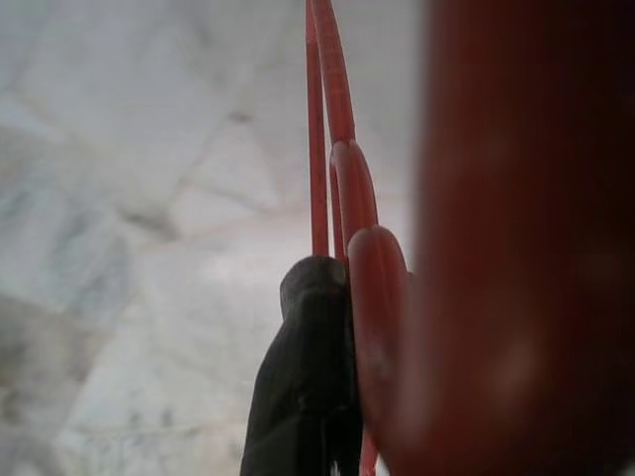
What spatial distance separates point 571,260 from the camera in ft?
0.297

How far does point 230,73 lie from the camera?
60.5 cm

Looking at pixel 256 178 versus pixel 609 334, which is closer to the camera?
pixel 609 334

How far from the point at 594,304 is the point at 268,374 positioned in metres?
0.071

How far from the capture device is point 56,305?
0.814m

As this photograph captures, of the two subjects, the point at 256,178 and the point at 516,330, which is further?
the point at 256,178

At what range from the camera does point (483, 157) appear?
127mm

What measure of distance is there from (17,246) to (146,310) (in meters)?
0.304

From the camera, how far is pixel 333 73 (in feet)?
0.408

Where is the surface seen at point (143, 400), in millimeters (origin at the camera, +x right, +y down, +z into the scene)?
(-365, 333, 829)

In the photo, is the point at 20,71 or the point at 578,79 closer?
the point at 578,79

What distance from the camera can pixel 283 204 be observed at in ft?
2.131

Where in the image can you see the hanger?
(343, 199)

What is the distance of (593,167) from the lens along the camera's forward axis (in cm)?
10.4

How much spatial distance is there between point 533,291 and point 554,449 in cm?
3.2

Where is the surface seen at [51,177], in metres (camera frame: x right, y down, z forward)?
(-0.523, -0.120, 0.780)

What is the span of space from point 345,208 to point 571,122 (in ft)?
0.238

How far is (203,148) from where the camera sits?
2.131ft
